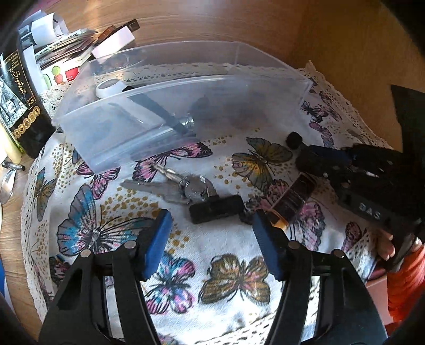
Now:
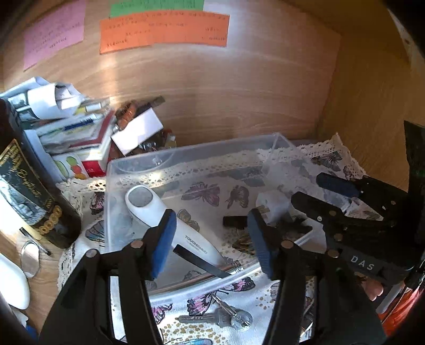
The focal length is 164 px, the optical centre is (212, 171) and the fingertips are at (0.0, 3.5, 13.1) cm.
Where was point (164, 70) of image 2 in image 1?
[141, 5]
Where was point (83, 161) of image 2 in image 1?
[65, 71]
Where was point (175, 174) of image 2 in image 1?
[144, 77]
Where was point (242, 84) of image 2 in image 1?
[214, 12]
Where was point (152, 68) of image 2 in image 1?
[130, 4]
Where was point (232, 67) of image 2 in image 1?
out of view
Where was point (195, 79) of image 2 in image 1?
[167, 10]
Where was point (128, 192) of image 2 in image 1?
[99, 85]
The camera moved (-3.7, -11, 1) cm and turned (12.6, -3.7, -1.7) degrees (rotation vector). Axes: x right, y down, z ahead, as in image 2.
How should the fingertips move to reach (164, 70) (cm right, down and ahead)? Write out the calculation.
In image 1: (141, 5)
Lens distortion: too large to triangulate
Depth ≈ 21.6 cm
Right of the camera ≈ -7.6 cm
Down from the camera ≈ -16.2 cm
Offset = (right, down, depth) - fingertips = (-7.6, -16.2, 21.6) - (0.0, 3.5, 13.1) = (-7.6, -19.7, 8.5) cm
Would closing now pinch that exact spot? no
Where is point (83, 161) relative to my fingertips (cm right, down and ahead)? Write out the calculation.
In image 1: (65, 71)
Lens distortion: too large to triangulate
Depth ≈ 16.0 cm
Right of the camera ≈ -16.5 cm
Down from the camera ≈ -1.3 cm
Offset = (right, down, depth) - fingertips = (-16.5, -1.3, 16.0) - (0.0, 3.5, 13.1) = (-16.5, -4.8, 2.9) cm
Would closing now pinch that exact spot? no
